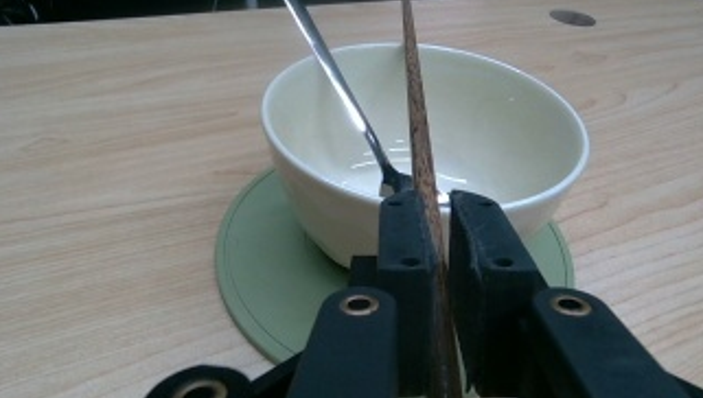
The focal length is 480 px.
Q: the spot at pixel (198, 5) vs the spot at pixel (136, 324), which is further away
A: spot at pixel (198, 5)
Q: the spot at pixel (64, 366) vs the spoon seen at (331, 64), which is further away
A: spoon seen at (331, 64)
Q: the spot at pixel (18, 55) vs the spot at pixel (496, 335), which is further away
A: spot at pixel (18, 55)
